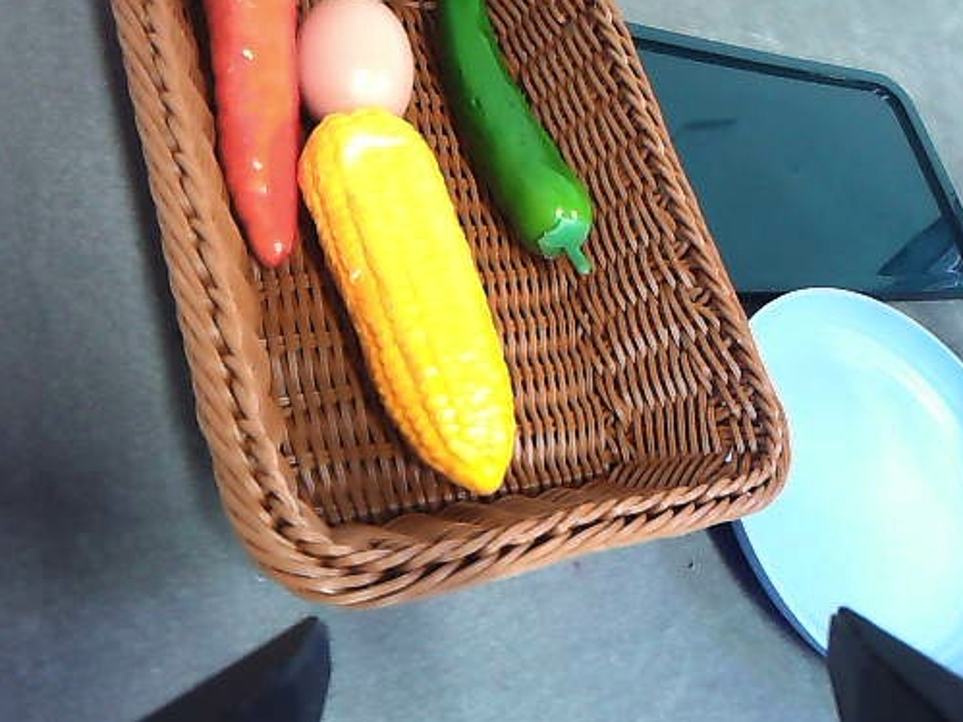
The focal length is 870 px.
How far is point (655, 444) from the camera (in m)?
0.344
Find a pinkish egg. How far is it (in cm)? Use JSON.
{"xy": [354, 55], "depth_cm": 32.0}
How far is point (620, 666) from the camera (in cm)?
32.6
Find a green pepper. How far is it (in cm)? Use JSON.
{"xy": [498, 128], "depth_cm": 35.7}
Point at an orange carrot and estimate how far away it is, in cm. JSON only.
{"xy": [255, 78], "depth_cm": 29.7}
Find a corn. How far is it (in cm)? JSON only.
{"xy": [408, 292], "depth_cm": 28.0}
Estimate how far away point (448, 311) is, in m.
0.281
